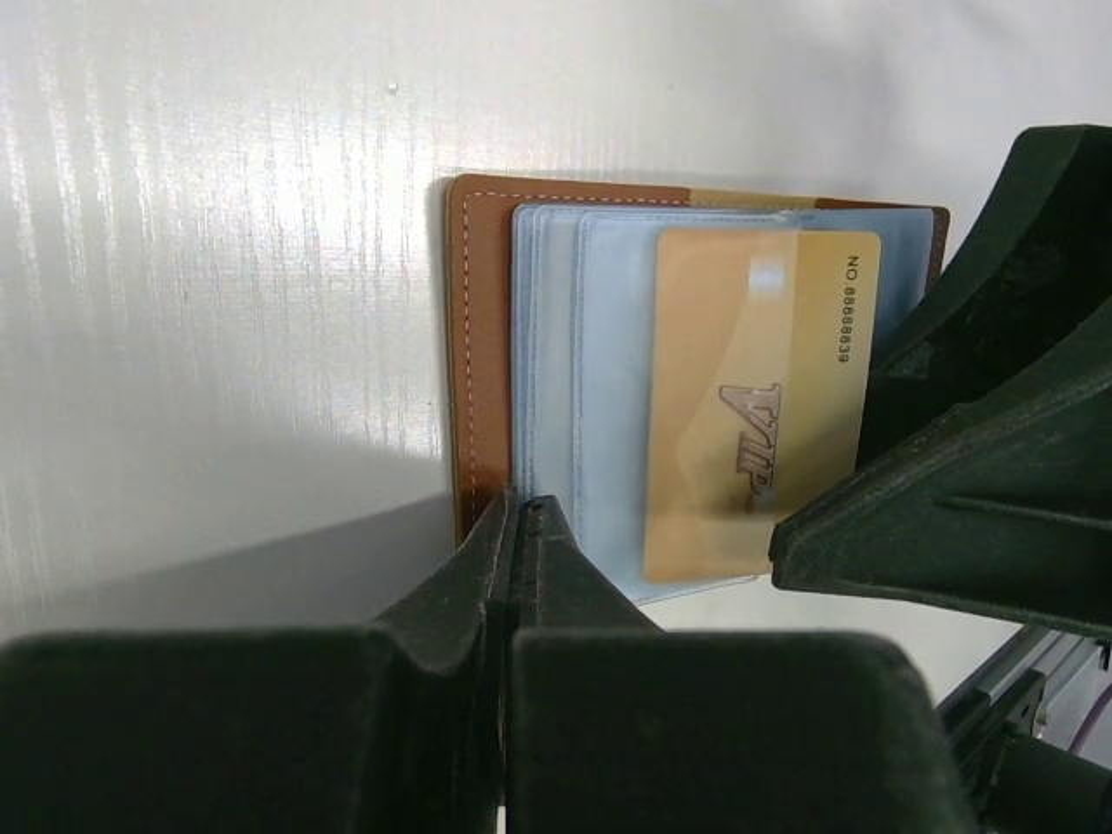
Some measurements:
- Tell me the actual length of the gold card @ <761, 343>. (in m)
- Measured along its longest side, the gold card @ <761, 343> is about 0.082 meters.
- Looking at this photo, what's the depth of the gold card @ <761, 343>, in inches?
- The distance between the lens and the gold card @ <761, 343> is 6.1 inches.
